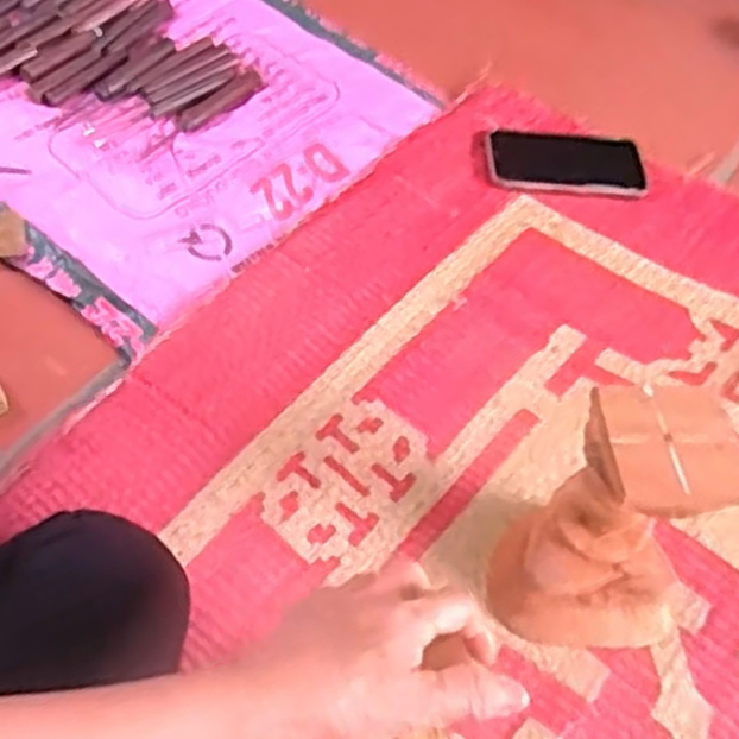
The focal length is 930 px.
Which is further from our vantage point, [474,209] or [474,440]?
[474,209]

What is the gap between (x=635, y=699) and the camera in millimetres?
697

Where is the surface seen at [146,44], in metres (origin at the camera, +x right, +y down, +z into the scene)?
(-0.245, -0.361, 0.984)

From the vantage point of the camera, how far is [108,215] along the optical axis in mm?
839

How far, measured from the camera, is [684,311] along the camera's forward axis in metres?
0.889

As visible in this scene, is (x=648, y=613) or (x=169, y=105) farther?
(x=169, y=105)

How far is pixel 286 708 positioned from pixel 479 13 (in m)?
0.900

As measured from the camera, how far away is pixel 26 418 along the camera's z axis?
717 millimetres

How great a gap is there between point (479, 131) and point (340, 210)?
0.180 m

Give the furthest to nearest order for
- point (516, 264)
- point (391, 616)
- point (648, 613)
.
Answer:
1. point (516, 264)
2. point (648, 613)
3. point (391, 616)

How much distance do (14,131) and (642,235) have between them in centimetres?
61.8

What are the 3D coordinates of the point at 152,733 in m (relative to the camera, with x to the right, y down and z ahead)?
(-0.097, 0.160, 0.417)

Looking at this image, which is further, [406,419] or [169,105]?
[169,105]

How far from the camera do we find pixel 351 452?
0.753 m

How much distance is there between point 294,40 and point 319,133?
160mm

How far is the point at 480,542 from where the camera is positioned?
0.744 metres

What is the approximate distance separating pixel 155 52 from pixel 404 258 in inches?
14.81

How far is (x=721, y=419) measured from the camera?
2.045 feet

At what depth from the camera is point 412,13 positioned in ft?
3.648

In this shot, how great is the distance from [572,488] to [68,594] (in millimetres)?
337

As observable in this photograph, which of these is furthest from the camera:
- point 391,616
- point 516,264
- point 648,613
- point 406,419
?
point 516,264

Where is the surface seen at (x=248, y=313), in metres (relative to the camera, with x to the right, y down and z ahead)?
(-0.107, -0.050, 0.811)

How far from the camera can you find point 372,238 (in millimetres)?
873
